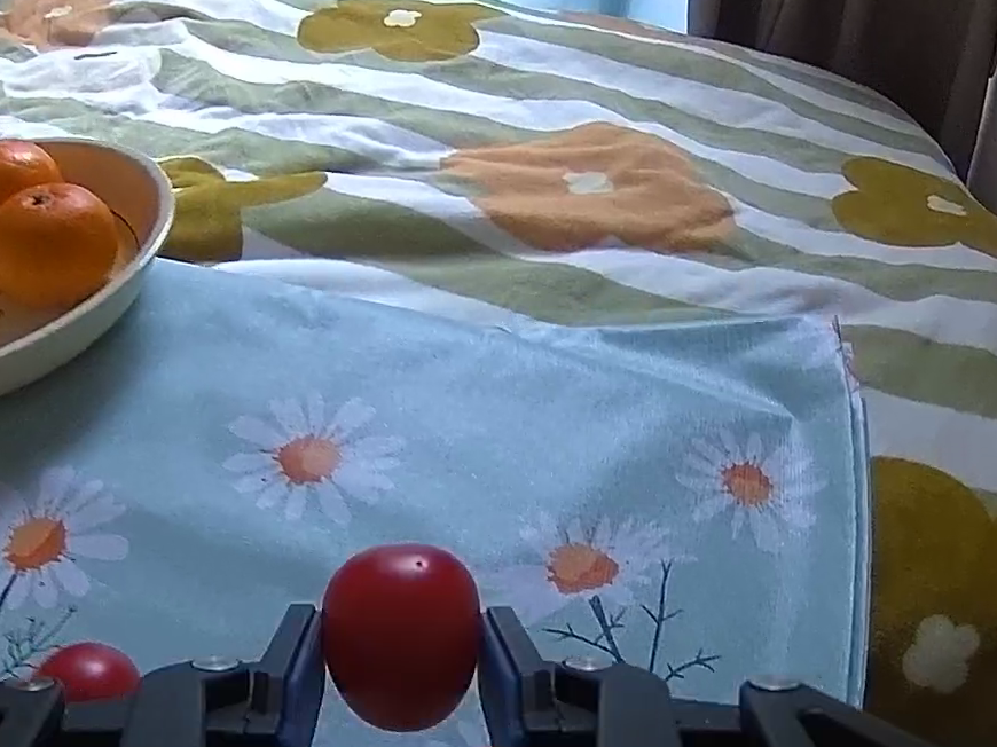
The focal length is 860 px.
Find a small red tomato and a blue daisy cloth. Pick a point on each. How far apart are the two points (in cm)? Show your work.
Small red tomato: pixel (398, 627), depth ≈ 13.2 cm
Blue daisy cloth: pixel (659, 492), depth ≈ 28.2 cm
Offset across the image ≈ 9.0 cm
Depth offset = 28.2 − 13.2 = 15.0 cm
Distance = √(offset across the image² + depth offset²) = √(9.0² + 15.0²) = 17.5 cm
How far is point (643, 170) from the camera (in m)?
0.803
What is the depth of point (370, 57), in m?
1.022
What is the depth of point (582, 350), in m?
0.344
